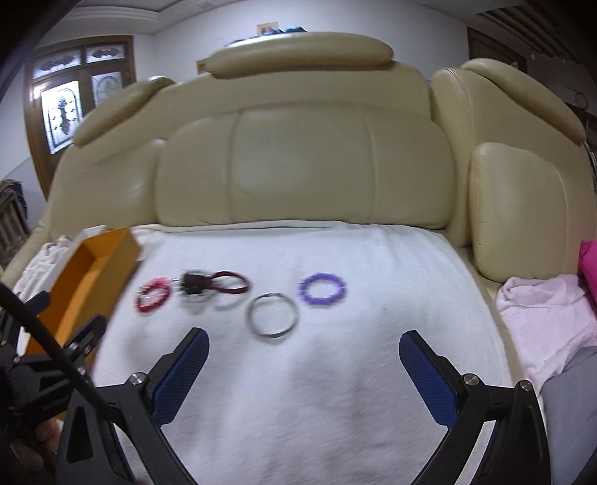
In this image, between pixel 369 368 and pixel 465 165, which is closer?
pixel 369 368

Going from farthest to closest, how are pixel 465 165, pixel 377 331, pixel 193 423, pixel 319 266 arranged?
1. pixel 465 165
2. pixel 319 266
3. pixel 377 331
4. pixel 193 423

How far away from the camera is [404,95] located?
0.438 meters

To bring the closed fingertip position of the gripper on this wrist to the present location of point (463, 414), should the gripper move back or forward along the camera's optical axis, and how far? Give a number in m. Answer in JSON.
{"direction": "back", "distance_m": 0.083}

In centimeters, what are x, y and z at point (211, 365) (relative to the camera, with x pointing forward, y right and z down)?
(22.3, -10.1, 11.4)

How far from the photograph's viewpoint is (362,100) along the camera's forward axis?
442 millimetres

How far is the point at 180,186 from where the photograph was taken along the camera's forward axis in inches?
17.34

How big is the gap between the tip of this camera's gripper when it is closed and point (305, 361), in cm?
11.8

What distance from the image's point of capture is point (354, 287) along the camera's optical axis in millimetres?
298

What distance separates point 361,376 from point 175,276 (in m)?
0.308

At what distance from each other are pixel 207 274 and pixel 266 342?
5.98 inches

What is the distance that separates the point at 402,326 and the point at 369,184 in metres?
0.267

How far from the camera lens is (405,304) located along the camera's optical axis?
268mm

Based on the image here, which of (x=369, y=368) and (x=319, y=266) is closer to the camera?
(x=369, y=368)

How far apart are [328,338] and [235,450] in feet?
0.519

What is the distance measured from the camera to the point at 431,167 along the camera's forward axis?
398 millimetres

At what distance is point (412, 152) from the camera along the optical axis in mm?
390

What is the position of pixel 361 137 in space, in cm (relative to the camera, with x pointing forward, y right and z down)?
(38.5, 11.5, -24.1)

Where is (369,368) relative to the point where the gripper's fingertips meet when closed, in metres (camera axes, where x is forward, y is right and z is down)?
(0.082, 0.068, 0.072)

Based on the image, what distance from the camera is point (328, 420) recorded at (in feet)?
0.580

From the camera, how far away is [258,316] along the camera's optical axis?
27.2cm

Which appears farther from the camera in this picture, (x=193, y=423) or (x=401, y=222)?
(x=401, y=222)

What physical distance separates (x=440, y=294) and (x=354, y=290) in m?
0.126

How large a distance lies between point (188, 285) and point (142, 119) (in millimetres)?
651

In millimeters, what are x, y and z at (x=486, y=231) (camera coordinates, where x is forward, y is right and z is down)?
(337, 357, -60)

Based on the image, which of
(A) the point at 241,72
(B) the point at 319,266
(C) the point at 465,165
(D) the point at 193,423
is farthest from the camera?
(A) the point at 241,72

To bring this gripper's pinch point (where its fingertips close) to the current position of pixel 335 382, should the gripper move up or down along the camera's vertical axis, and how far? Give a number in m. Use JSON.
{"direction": "down", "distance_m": 0.083}
